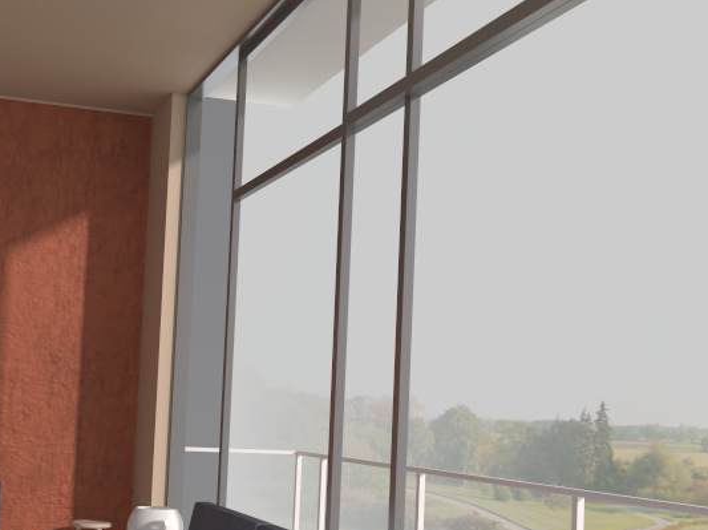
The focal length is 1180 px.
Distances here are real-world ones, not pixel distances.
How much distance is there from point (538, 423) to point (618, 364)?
6.18ft

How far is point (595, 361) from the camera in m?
22.7

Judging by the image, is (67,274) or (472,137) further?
(472,137)

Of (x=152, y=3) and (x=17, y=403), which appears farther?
(x=17, y=403)

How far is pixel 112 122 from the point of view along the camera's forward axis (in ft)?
24.3

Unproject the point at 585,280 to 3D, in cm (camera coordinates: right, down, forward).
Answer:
(445, 32, 2294)

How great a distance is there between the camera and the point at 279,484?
24.4 metres

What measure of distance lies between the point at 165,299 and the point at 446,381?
56.1ft

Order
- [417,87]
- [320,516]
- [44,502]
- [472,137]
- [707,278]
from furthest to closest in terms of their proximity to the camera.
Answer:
[472,137] → [707,278] → [44,502] → [320,516] → [417,87]

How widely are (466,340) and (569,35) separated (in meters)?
6.34

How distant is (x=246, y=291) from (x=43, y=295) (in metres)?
18.1

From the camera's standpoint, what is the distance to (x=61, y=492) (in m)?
7.05

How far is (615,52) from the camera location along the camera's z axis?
23374 mm

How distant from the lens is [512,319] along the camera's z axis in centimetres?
2330

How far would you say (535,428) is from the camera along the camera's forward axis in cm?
2286

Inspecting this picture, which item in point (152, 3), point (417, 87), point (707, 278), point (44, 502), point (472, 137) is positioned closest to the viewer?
point (417, 87)

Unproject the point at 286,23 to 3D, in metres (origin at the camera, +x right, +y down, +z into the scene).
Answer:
(-0.31, -1.10, 5.45)

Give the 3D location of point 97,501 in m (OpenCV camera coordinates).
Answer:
(-1.58, 1.45, 7.12)

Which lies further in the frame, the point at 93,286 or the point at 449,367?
the point at 449,367

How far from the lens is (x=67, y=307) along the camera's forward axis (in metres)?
7.18

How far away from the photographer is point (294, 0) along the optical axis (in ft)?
17.3

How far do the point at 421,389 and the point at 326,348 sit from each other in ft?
7.30

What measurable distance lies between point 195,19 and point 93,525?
3.00 metres
